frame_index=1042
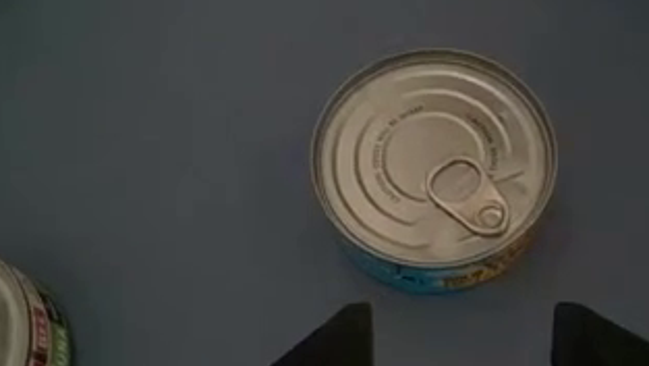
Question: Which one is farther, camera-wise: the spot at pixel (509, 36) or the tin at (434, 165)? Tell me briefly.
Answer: The spot at pixel (509, 36) is farther.

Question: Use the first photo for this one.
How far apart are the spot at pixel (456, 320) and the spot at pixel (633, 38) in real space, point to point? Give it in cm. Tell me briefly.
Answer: Straight line: 14.6 cm.

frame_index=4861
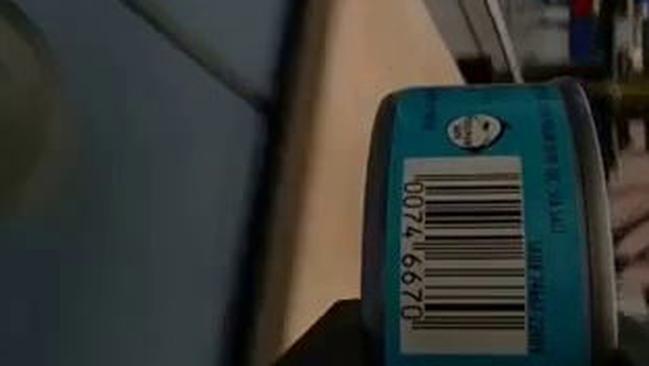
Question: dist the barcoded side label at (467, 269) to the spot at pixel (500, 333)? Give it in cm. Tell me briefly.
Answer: They're about 1.0 cm apart.

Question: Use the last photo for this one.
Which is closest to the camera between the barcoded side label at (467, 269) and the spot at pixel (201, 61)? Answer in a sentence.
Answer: The barcoded side label at (467, 269) is closer to the camera.

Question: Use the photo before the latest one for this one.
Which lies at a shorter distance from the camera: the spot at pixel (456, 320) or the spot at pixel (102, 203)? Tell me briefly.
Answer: The spot at pixel (456, 320) is closer.

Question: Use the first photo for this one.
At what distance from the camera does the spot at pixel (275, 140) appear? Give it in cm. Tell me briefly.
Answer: 28.2 cm, roughly.

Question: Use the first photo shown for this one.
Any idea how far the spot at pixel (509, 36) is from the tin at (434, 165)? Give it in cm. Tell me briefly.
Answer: approx 9.0 cm

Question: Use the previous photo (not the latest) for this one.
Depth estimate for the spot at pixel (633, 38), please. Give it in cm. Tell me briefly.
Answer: Roughly 27.9 cm.

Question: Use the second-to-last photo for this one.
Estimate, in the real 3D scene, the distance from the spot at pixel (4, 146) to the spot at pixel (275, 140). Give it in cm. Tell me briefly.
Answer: Looks like 11.6 cm.

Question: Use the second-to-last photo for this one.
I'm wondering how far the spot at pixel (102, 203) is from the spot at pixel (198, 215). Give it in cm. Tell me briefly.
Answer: Roughly 4.0 cm.

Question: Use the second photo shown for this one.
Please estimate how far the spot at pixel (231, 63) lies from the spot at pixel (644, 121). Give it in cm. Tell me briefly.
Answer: About 269.6 cm, straight-line.

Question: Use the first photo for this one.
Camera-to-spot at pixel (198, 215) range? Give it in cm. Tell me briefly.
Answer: It's roughly 27.2 cm from the lens.

